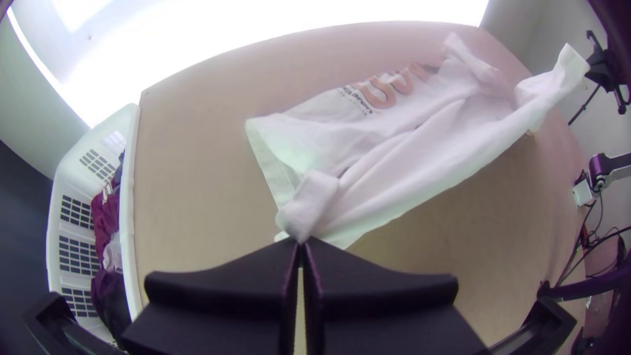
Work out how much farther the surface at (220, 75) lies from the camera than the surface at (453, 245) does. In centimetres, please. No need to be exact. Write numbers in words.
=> seventeen centimetres
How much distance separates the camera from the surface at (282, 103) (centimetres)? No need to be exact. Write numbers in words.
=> thirty-six centimetres
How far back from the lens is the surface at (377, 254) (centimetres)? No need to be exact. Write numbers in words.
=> twenty-five centimetres
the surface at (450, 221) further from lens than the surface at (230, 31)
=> no
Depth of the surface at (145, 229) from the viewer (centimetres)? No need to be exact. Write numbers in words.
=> twenty-eight centimetres
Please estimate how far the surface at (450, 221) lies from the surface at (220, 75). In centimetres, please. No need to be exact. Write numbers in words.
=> forty-eight centimetres
